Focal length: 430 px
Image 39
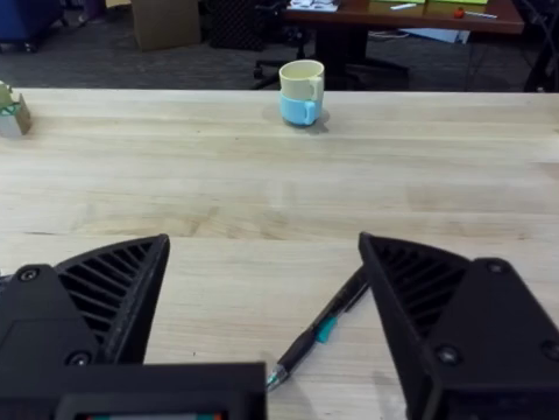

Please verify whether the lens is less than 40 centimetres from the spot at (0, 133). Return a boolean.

false

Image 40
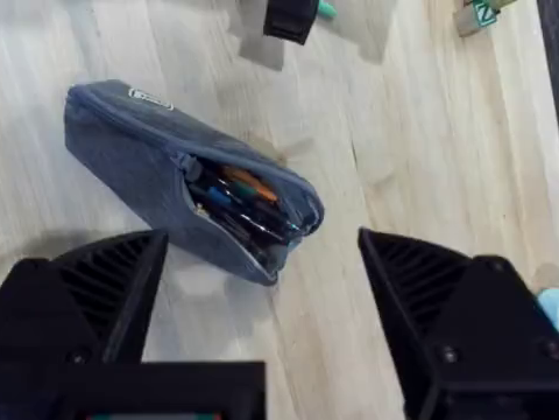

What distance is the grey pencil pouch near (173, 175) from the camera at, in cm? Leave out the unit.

31.7

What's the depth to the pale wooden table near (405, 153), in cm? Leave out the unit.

49.3

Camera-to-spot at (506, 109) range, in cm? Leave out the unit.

54.9

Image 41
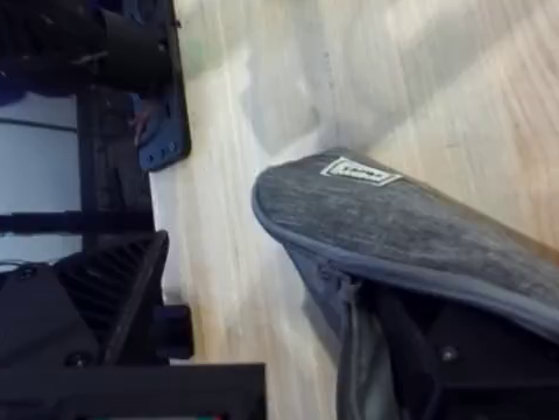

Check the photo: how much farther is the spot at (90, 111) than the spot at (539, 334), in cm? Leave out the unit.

222.3

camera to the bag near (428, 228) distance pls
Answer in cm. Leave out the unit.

18.5

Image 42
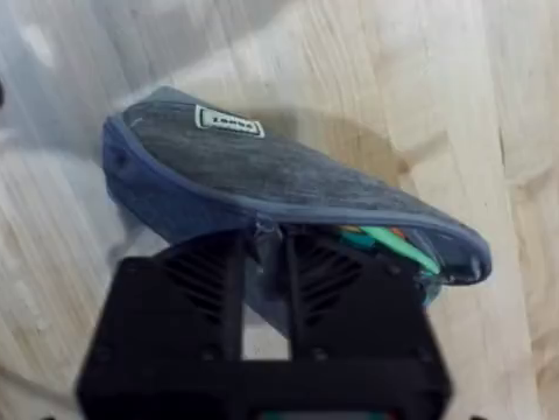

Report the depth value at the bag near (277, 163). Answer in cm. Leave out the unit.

21.0

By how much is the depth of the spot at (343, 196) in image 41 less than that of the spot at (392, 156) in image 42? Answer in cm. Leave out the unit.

10.9

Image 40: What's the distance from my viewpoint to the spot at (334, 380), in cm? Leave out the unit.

46.4

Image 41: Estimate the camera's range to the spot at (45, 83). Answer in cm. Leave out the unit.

31.7

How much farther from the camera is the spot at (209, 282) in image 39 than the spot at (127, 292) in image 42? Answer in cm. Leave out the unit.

22.1

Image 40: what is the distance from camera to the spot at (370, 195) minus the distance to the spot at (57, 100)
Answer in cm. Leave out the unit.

11.8

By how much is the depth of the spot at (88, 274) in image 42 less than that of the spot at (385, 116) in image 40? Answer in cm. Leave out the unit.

22.3

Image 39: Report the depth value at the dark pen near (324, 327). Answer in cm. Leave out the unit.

32.3

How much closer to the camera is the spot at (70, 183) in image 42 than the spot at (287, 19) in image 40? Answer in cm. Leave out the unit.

8.9

